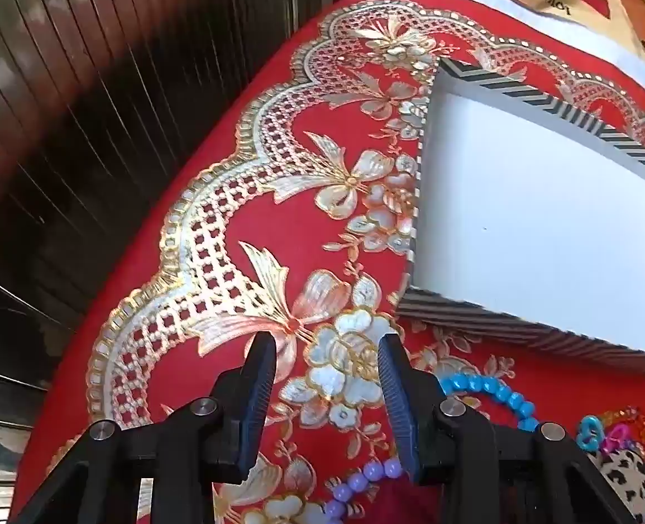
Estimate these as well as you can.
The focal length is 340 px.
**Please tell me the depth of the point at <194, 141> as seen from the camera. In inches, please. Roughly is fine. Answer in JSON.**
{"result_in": 17}

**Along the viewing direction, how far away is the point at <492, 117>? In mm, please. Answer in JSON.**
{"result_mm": 262}

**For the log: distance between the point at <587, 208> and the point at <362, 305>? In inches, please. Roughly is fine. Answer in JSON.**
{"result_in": 8}

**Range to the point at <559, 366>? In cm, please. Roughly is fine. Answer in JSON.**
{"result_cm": 17}

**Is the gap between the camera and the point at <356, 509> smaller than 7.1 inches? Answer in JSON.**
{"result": true}

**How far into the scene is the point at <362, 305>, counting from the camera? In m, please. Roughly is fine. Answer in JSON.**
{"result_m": 0.18}

